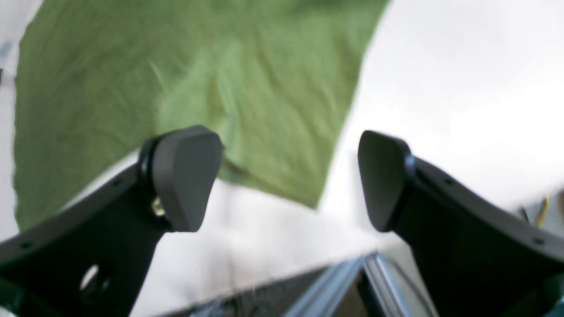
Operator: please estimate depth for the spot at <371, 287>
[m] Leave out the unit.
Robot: 0.875
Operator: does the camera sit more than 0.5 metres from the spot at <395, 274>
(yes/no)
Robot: Yes.
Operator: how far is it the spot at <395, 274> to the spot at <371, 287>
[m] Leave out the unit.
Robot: 0.098
